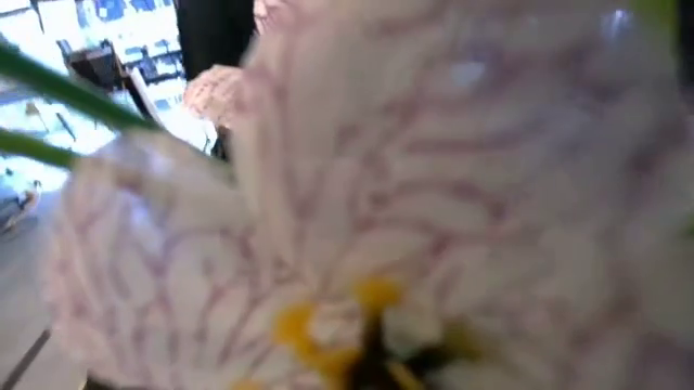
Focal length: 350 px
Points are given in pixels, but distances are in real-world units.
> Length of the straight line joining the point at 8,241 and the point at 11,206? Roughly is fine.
0.6m
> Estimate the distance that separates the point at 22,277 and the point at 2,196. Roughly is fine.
1.5m
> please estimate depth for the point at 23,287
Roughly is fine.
2.2m
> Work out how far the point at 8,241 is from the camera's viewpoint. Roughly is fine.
2.8m
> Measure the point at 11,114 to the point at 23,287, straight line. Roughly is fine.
2.1m
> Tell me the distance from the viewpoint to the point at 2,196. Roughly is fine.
3.2m
